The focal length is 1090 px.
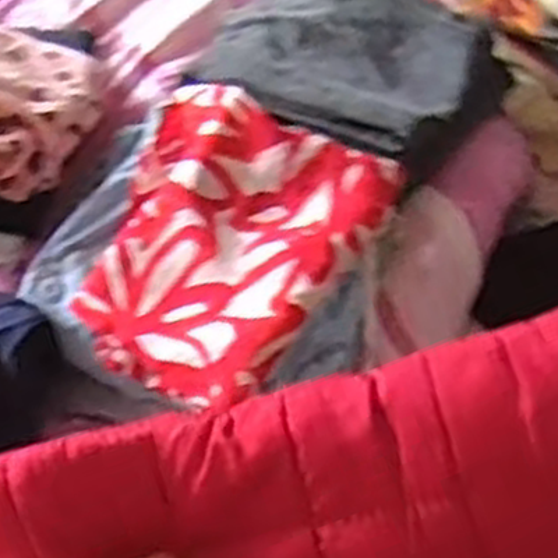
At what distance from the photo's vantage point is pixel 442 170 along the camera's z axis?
882 millimetres

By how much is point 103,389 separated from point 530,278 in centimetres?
46.9

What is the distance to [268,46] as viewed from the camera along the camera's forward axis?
94.3 cm

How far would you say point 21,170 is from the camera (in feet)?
2.703

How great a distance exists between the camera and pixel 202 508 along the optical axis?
32.7 cm

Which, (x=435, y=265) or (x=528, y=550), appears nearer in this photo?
(x=528, y=550)

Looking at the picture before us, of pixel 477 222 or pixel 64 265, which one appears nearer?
pixel 64 265

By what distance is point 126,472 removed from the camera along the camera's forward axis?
333mm

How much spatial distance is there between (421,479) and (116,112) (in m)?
0.695

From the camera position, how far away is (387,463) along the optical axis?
0.311 m

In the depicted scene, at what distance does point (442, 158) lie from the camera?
0.879 meters

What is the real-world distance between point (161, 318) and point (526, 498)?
0.468 m

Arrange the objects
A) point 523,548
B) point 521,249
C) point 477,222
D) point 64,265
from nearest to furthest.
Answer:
point 523,548
point 64,265
point 477,222
point 521,249

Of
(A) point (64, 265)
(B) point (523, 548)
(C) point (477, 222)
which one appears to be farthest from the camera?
(C) point (477, 222)

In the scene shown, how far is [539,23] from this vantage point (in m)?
0.941

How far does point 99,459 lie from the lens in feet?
1.093

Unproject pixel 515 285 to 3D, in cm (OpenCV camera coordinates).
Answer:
(23.0, 0.8, 108.4)

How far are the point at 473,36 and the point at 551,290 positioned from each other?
0.275 meters

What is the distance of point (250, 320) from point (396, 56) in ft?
1.007

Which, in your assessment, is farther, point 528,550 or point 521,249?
point 521,249

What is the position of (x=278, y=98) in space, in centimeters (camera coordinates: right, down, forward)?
(-0.1, -13.9, 87.9)

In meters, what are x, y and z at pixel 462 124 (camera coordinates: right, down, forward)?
(0.145, -0.121, 0.898)

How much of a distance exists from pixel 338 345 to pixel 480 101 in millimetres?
265
